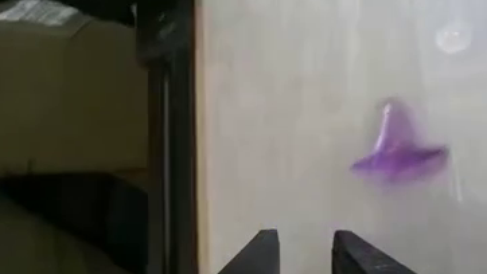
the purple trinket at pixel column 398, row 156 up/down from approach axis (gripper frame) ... up: 2.0 cm
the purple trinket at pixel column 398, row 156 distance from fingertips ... 3.8 cm
